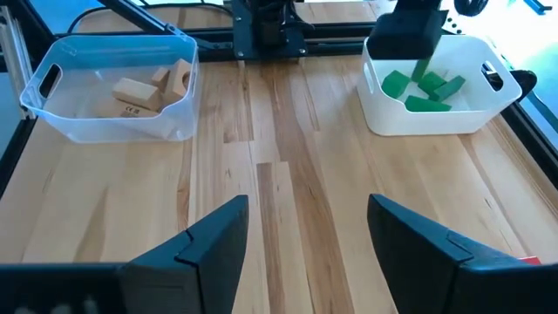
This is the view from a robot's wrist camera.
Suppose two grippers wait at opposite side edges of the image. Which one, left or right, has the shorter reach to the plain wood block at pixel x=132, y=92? Left
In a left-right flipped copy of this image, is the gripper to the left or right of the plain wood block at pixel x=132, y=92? Left
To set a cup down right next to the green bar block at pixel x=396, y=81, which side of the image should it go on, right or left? Right
